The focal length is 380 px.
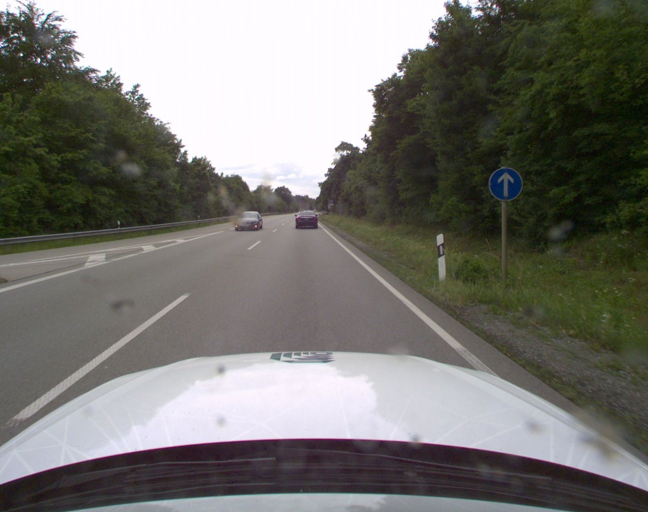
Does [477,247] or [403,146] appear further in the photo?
[403,146]

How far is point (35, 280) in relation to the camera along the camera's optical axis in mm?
8405

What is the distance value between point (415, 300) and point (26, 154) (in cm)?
2483

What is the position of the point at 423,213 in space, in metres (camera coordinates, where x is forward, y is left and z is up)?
(23.18, -5.84, 2.56)

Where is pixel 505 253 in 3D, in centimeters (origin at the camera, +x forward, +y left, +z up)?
(1176, -529, 13)

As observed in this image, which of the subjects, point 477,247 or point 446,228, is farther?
point 446,228

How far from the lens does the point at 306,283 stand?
791cm

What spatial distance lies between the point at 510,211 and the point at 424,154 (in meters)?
12.4

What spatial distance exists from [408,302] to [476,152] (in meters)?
8.35

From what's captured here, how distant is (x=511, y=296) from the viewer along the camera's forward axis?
632 centimetres

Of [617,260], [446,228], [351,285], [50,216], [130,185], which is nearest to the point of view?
[351,285]

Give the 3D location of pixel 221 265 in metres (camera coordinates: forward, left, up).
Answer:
(10.45, 2.84, -0.25)

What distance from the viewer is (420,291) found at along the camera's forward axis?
719 cm

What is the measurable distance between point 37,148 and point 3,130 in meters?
3.92

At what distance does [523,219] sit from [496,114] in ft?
13.6

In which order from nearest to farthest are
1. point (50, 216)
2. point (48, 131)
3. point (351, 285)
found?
point (351, 285) → point (50, 216) → point (48, 131)

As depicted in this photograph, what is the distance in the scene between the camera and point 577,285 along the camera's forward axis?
8.04m

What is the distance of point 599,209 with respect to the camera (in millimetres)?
9710

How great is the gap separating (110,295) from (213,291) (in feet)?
6.09

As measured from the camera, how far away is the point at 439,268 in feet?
26.2

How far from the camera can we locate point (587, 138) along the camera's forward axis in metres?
9.82

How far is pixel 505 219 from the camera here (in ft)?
40.6

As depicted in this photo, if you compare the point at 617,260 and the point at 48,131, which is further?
the point at 48,131
